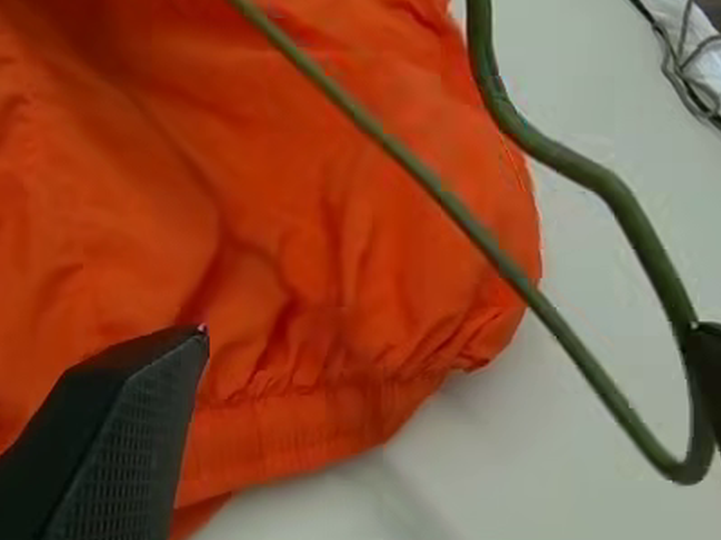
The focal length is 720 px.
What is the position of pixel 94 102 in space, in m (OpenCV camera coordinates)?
(-0.095, -0.060, 0.257)

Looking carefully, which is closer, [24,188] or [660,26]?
[24,188]

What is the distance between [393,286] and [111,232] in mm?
90

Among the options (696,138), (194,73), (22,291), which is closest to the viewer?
(22,291)

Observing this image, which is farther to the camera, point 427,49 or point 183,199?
point 427,49

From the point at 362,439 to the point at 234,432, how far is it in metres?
0.043

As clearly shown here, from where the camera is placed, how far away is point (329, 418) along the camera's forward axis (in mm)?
221

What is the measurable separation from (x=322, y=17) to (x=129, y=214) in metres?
0.157

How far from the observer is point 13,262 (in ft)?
0.657

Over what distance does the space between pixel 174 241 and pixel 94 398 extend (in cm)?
15.9

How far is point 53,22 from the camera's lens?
0.900 ft

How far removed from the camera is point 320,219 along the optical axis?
248 mm

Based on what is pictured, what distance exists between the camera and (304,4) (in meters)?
0.335

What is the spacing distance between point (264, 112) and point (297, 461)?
0.130m

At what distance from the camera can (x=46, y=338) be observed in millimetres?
193

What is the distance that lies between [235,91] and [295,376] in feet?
0.380

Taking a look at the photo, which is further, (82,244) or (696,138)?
(696,138)

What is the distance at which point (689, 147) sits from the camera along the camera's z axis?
0.479m

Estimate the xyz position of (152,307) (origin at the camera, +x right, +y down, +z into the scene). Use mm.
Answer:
(-60, 11, 208)

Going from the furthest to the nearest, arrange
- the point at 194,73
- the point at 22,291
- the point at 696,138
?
the point at 696,138
the point at 194,73
the point at 22,291

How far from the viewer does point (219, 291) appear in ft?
0.745

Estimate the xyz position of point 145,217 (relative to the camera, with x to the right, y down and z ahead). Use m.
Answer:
(-0.068, -0.017, 0.229)

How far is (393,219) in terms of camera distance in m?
0.246
